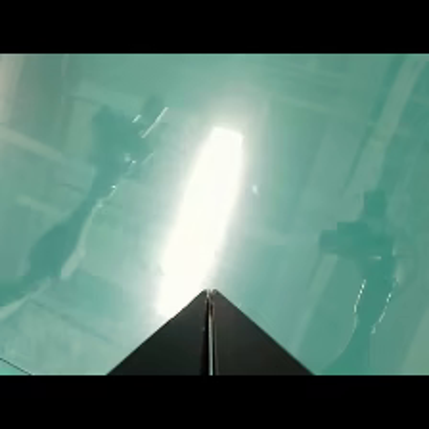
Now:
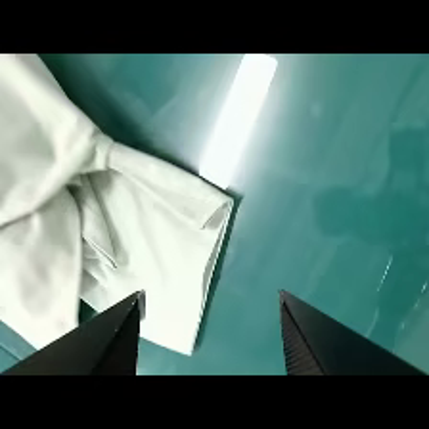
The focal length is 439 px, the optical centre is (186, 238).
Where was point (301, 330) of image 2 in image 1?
on the gripper
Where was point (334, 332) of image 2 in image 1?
on the gripper
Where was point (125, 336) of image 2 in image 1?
on the gripper
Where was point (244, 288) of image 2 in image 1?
hidden
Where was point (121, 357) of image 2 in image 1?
on the gripper
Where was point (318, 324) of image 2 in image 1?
on the gripper
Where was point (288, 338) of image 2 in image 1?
on the gripper
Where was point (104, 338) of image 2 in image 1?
on the gripper
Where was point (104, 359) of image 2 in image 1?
on the gripper
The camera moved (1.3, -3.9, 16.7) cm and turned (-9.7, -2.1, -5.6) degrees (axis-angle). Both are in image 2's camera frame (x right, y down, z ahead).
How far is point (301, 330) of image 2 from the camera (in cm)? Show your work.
Match in image 1: it moves with the camera, so can't triangulate
Estimated depth ≈ 13.8 cm
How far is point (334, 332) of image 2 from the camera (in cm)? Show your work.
Match in image 1: it moves with the camera, so can't triangulate
Estimated depth ≈ 12.8 cm
